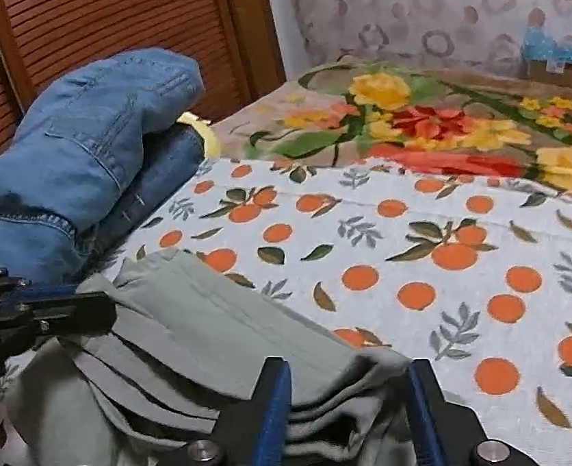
Taking depth into account, what's the distance between the point at (x=310, y=111) and the point at (x=521, y=4)?
(a) 121.1 centimeters
(b) 263.6 centimeters
Answer: (a) 121.1 centimeters
Find the real distance, not the image one, between the point at (x=440, y=448) and the point at (x=323, y=220).
(a) 5.9 centimeters
(b) 15.0 centimeters
(c) 9.4 centimeters
(d) 23.8 centimeters
Answer: (d) 23.8 centimeters
How far off is the point at (x=386, y=144) from whoever took this picture?
(a) 204.1 centimeters
(b) 962.3 centimeters
(c) 443.2 centimeters
(d) 94.0 centimeters
Answer: (d) 94.0 centimeters
